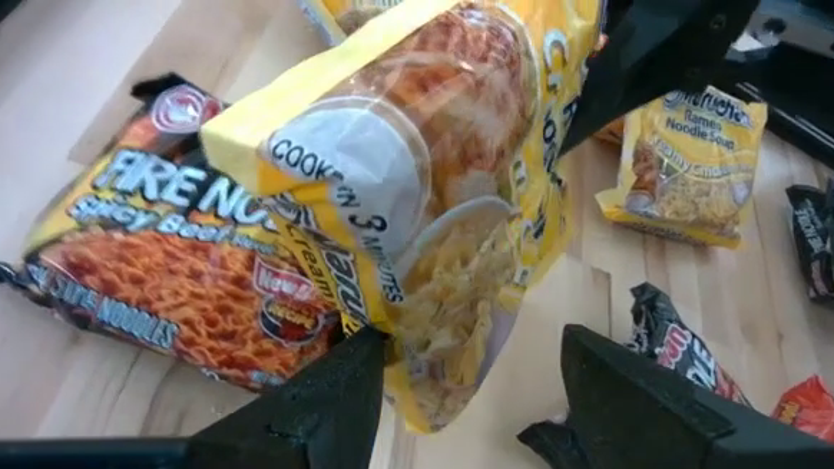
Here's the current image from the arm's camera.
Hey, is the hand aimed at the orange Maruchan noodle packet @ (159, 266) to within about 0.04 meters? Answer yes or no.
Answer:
No.
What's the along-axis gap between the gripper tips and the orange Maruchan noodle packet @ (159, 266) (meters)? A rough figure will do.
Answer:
0.06
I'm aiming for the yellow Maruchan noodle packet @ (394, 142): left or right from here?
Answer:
left
